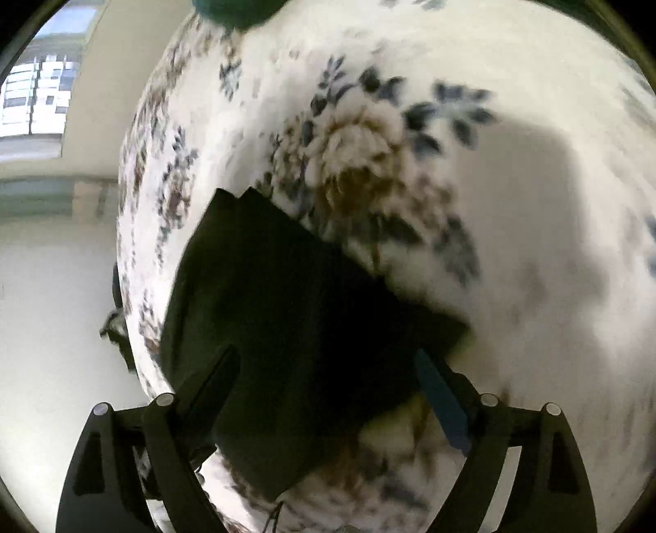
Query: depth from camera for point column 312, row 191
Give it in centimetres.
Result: 20.1 centimetres
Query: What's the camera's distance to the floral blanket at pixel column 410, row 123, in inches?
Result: 5.8 inches
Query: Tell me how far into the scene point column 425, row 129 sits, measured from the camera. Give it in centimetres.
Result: 14.2 centimetres
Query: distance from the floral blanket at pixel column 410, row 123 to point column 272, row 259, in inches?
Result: 6.4 inches
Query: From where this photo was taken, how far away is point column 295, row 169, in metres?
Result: 0.211 metres
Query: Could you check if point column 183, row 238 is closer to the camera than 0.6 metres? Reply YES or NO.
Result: YES
